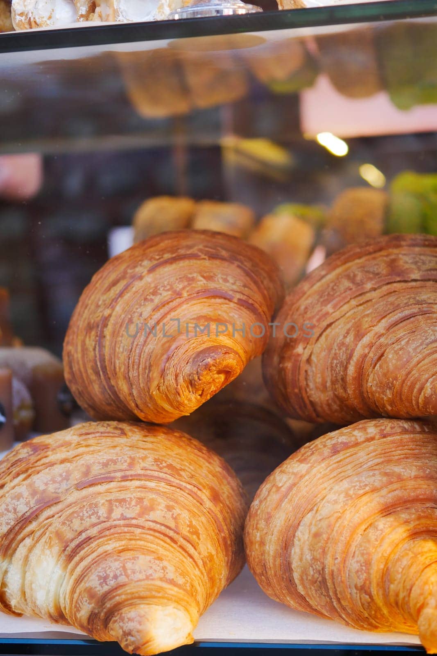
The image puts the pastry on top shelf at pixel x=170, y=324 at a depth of 0.394 m.
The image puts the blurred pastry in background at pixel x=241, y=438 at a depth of 0.461 m.
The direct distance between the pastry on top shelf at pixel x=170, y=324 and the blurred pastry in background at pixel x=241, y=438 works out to 0.094 m.
